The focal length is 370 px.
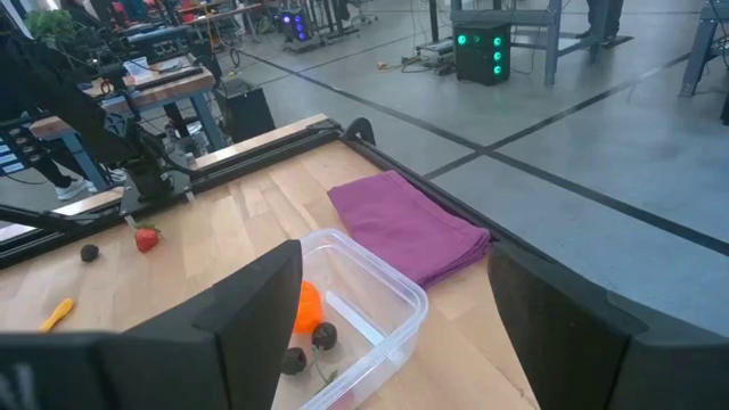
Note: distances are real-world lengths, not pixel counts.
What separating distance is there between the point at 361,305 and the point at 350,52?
5.280 metres

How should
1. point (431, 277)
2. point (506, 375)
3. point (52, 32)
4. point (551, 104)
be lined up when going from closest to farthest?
point (506, 375)
point (431, 277)
point (52, 32)
point (551, 104)

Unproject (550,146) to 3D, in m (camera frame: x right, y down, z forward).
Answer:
(1.152, -0.340, 2.252)

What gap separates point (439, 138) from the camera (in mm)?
2633

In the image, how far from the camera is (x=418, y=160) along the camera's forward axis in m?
2.424

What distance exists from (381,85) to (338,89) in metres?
0.482

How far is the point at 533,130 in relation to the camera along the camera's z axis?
2457mm

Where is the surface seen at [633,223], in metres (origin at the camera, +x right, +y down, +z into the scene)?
(1.183, 0.096, 1.596)

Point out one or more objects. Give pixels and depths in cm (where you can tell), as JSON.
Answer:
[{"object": "clear tupperware", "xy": [363, 298]}, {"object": "orange ball", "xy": [308, 308], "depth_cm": 35.4}, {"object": "folded purple cloth", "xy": [411, 226], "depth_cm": 46.8}]

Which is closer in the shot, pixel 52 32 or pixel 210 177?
pixel 210 177

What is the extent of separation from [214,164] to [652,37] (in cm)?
439.9

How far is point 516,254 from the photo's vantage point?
9.4 cm

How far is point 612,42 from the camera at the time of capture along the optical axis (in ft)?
11.462

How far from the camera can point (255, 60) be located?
5.645m

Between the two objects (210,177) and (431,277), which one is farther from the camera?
(210,177)

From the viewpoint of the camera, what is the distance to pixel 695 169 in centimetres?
182.5

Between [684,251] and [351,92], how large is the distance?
310.9cm

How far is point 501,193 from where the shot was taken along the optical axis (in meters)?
1.958
